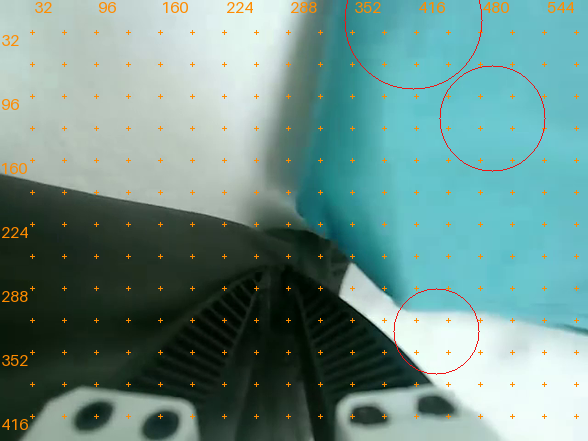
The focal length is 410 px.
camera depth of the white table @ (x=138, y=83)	0.127 m
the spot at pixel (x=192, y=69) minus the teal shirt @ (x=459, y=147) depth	0.022 m
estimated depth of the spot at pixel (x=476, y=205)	0.108 m
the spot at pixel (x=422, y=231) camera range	0.103 m
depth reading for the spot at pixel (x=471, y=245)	0.108 m
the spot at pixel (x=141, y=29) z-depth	0.124 m
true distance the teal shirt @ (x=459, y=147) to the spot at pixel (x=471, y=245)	0.026 m
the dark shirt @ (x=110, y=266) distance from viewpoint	0.134 m
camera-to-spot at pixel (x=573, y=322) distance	0.119 m
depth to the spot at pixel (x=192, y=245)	0.134 m
